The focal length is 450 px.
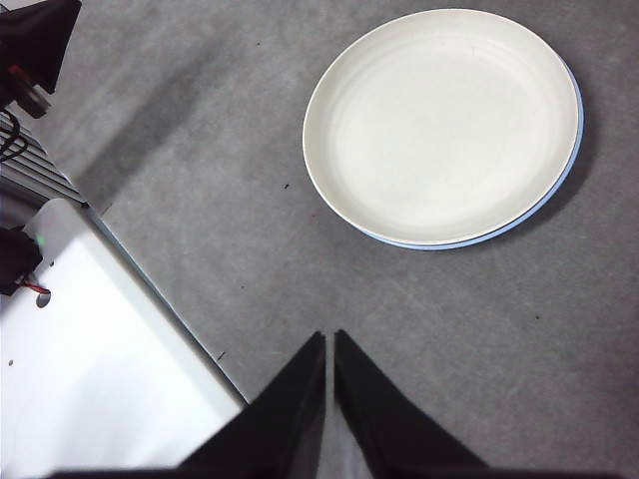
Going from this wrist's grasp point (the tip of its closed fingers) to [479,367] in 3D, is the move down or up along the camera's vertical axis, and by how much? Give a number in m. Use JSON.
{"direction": "down", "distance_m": 0.057}

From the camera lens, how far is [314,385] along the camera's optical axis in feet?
0.301

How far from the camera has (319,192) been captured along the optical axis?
1.181 ft

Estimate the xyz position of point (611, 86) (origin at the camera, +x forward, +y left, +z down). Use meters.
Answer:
(0.339, -0.213, -0.114)

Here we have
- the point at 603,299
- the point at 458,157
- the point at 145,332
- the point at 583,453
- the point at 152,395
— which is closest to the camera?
the point at 583,453

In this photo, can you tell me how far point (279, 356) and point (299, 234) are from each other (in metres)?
0.104

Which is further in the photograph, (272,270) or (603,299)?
(272,270)

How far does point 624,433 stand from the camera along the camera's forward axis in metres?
0.265

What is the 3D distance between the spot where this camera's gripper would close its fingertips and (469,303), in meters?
0.222

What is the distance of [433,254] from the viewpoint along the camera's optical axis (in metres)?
0.343

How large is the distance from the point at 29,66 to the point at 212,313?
0.257m

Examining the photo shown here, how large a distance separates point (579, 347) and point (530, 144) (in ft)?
0.485

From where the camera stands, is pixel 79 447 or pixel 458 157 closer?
pixel 458 157

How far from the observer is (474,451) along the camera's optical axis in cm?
28.9

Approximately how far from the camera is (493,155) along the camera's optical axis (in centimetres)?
34.4

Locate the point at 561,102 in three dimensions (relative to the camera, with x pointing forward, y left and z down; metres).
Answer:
(0.324, -0.168, -0.097)

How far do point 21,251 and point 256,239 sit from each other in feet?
0.868

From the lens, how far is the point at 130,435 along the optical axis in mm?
374

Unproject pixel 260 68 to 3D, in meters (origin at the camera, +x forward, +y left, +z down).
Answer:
(0.474, 0.071, -0.178)

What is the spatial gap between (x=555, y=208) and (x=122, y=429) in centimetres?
38.5

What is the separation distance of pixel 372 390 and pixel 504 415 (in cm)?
24.1

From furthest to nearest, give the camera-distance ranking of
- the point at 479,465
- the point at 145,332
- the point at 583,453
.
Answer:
the point at 145,332
the point at 583,453
the point at 479,465

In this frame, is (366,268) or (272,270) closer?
(366,268)

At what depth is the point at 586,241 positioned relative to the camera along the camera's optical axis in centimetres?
30.7

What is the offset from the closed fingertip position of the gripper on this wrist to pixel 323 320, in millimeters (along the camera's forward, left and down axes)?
(232, 4, 36)

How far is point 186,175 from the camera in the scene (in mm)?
459

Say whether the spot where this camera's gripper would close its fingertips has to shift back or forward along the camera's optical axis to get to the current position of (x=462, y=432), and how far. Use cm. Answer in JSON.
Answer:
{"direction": "forward", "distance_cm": 17.1}
